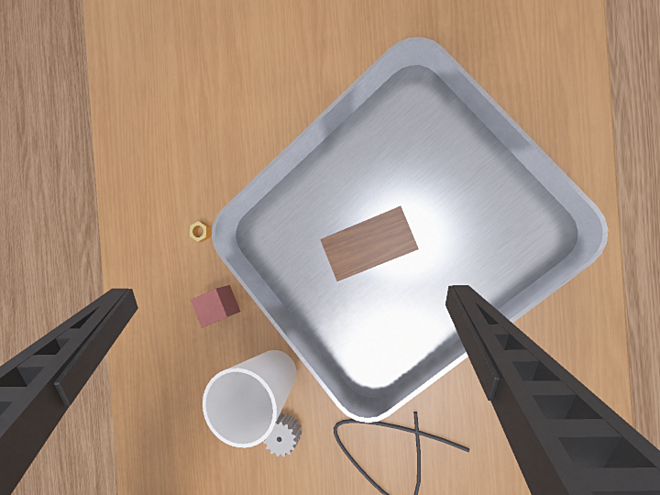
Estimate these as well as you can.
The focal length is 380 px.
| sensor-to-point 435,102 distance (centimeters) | 35.5 |
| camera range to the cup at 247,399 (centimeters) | 36.7 |
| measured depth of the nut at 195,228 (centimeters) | 40.7 |
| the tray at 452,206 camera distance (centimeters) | 35.4 |
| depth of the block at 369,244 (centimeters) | 34.2 |
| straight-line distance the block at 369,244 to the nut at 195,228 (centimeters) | 19.4 |
